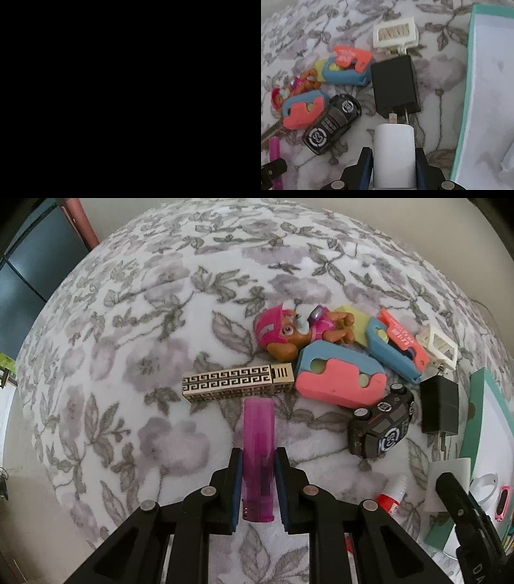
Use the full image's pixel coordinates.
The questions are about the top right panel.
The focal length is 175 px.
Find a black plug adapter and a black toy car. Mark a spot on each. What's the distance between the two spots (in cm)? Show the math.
Black plug adapter: pixel (395, 85), depth ≈ 15.6 cm
Black toy car: pixel (331, 123), depth ≈ 16.1 cm
Offset across the image ≈ 7.0 cm
Depth offset = 16.1 - 15.6 = 0.5 cm
Total distance = sqrt(offset across the image^2 + depth offset^2) = sqrt(7.0^2 + 0.5^2) = 7.0 cm
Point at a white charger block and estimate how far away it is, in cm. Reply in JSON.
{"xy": [394, 156], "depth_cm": 10.0}
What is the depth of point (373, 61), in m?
0.20
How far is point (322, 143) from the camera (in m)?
0.16
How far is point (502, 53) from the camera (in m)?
0.15
